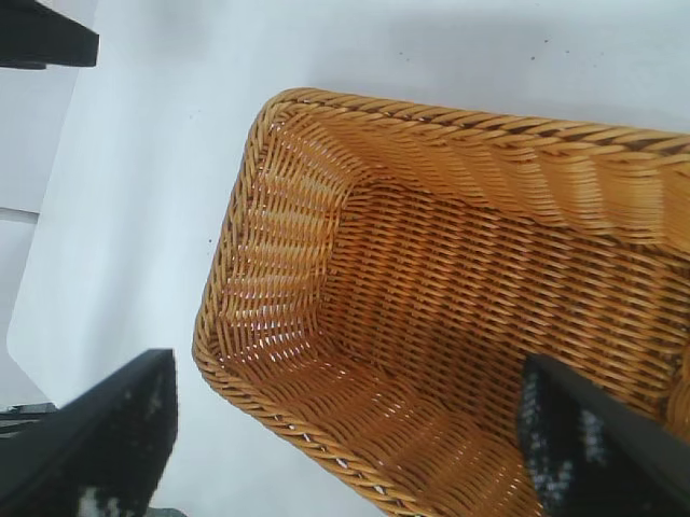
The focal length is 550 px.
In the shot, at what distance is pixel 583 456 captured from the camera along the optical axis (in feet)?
0.31

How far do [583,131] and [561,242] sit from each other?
7.8cm

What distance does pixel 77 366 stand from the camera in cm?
54.5

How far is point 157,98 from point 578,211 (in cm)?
41.6

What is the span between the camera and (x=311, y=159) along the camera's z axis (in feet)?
1.14

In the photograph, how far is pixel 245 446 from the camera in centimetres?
40.2

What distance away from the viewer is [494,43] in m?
0.34

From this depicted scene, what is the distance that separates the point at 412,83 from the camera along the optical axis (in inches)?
14.50

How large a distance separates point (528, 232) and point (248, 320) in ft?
0.58

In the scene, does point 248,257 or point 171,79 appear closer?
point 248,257

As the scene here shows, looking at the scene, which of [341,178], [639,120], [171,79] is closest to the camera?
[639,120]

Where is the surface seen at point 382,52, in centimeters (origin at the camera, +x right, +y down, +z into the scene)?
(2.3, -13.5, 38.7)

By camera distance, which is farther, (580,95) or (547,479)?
(580,95)

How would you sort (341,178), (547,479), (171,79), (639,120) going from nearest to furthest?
(547,479)
(639,120)
(341,178)
(171,79)

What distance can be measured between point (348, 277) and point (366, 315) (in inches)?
1.15

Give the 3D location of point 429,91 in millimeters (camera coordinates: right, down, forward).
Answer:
(52, -100, 359)

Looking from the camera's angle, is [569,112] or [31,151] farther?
[31,151]

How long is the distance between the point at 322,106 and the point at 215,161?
20.2 centimetres

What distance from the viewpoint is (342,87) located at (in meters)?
0.40

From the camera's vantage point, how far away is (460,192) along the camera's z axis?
0.32 metres

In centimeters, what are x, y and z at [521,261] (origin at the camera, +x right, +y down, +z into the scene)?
(9.5, 0.9, 30.6)

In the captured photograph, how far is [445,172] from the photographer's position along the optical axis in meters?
0.31

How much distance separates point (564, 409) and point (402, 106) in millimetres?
202
